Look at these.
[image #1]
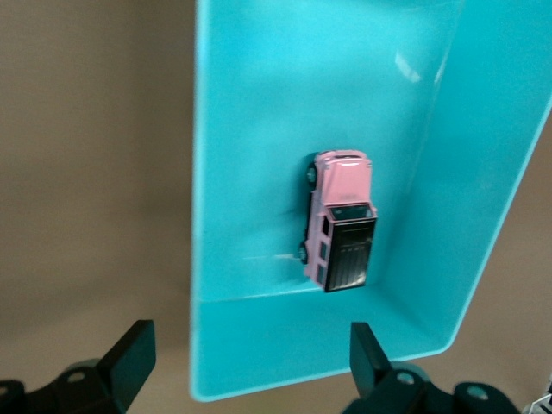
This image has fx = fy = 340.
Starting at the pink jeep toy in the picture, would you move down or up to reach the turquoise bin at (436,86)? up
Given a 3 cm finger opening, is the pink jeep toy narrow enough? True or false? false
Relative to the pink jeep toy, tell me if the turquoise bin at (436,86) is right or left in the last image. right
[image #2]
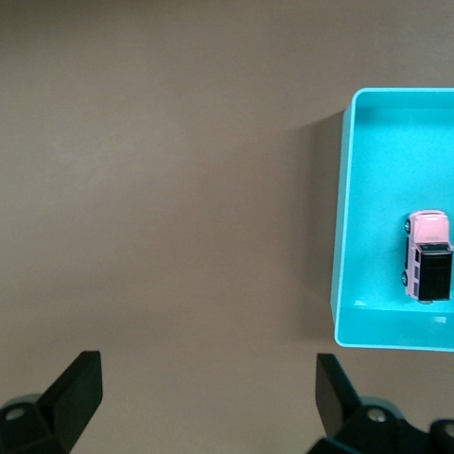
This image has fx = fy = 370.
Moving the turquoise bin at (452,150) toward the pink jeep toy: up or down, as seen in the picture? down
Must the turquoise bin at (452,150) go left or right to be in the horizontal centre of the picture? left
